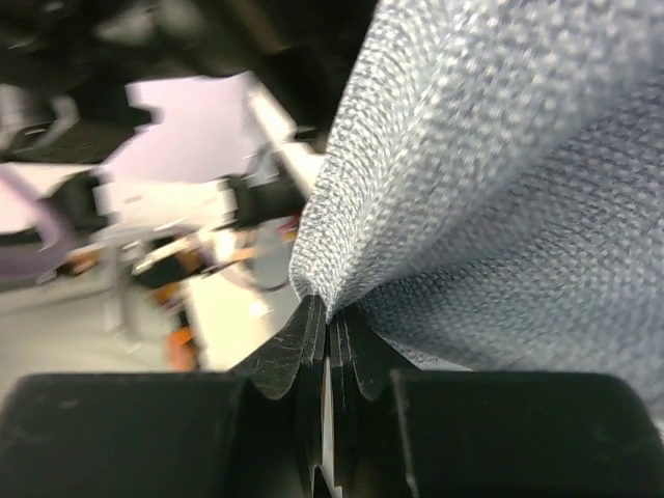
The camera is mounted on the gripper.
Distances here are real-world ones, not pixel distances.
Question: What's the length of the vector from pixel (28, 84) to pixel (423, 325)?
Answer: 0.185 metres

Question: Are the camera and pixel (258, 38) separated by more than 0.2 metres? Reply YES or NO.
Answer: NO

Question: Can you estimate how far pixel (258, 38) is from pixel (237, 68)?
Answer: 0.017 metres

